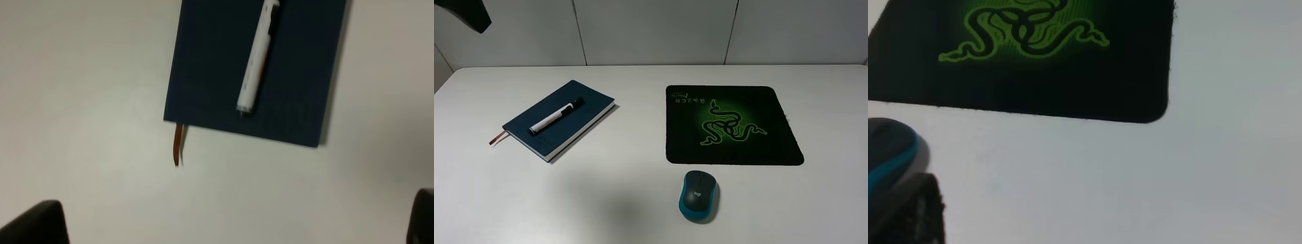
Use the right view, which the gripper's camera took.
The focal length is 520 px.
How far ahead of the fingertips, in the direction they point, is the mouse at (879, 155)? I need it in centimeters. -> About 23.0 centimeters.
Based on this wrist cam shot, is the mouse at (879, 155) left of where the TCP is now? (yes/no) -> Yes.
